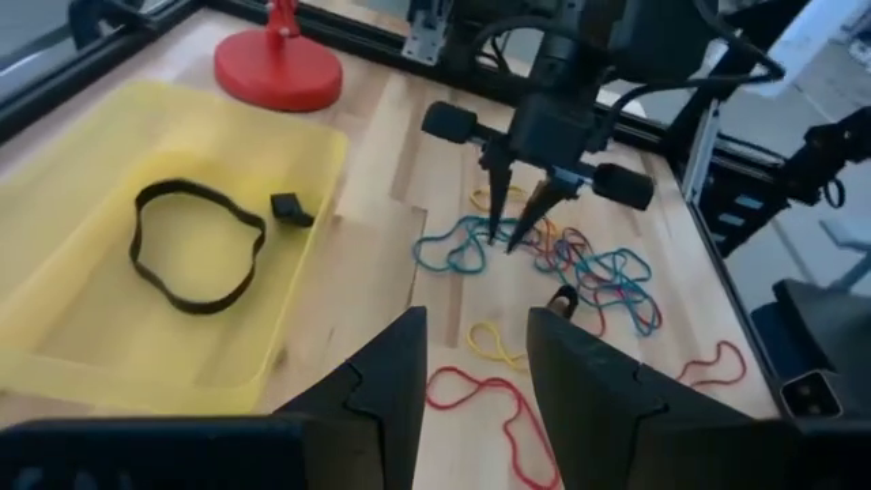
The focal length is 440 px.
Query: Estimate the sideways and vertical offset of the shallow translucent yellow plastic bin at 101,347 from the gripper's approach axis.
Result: Aligning the claw with the shallow translucent yellow plastic bin at 101,347 in the gripper's own frame takes 0.229 m to the left and 0.101 m down.
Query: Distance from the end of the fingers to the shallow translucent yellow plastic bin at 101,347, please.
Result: From the end effector fingertips to the shallow translucent yellow plastic bin at 101,347 it is 0.290 m.
